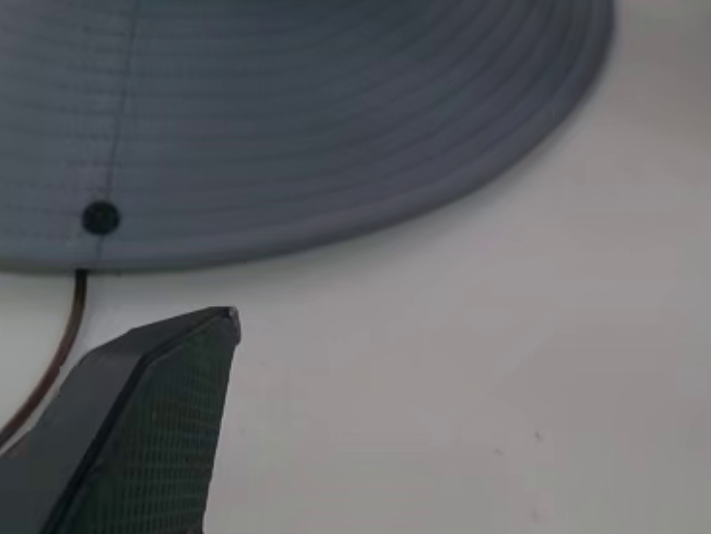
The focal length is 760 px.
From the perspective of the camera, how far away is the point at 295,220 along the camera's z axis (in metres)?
0.24

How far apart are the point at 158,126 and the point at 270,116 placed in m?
0.03

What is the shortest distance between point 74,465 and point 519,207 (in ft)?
0.68

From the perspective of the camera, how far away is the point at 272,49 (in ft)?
0.85

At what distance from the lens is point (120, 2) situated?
10.17 inches

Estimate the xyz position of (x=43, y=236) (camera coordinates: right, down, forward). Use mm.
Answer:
(-91, -9, 232)

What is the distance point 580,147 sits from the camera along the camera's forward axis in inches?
10.65

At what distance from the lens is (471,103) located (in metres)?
0.27

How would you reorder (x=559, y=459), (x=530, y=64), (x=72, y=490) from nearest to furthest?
(x=72, y=490)
(x=559, y=459)
(x=530, y=64)

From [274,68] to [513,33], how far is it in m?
0.10

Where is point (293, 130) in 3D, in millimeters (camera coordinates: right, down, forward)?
(-19, -44, 249)

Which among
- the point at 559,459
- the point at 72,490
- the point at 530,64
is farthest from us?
the point at 530,64

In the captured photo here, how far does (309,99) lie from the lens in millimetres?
255

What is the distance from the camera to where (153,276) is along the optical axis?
0.23m

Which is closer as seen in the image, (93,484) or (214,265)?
(93,484)

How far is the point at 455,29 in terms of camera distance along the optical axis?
0.28 m

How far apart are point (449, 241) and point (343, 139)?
0.158 ft

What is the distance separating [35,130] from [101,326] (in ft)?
0.22

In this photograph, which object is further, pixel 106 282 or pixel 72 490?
pixel 106 282

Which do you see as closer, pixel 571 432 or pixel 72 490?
pixel 72 490

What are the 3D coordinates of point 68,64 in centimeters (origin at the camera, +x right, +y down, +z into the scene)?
(-9.0, -6.4, 25.0)

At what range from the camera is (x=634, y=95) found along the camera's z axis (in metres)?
0.29

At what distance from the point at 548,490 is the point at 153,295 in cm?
12.6
